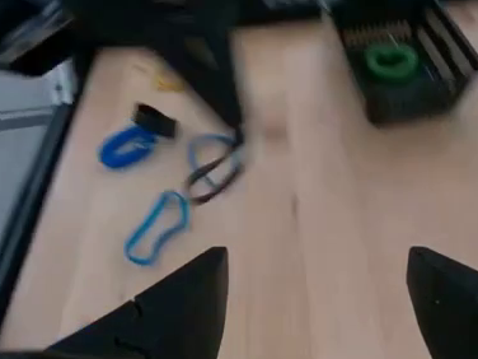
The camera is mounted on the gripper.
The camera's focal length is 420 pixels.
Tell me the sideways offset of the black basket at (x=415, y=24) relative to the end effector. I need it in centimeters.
right: 13.6

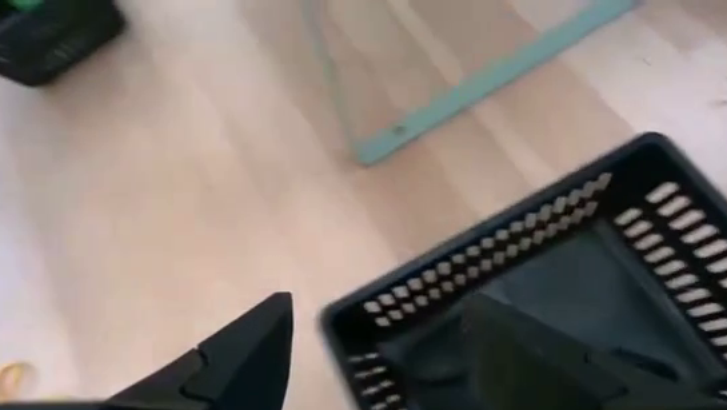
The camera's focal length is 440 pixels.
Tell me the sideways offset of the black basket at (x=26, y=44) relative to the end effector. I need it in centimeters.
left: 22.0

